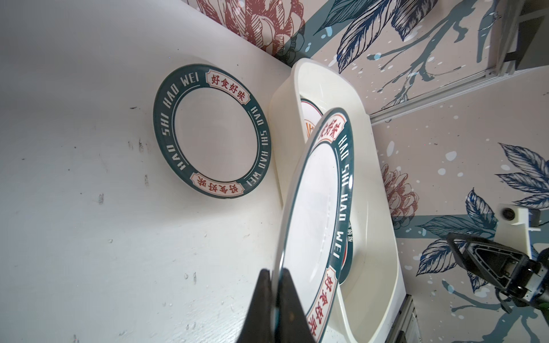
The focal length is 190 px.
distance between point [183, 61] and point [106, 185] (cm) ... 17.8
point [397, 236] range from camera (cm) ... 84.1
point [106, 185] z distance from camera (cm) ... 18.6
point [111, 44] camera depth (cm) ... 21.1
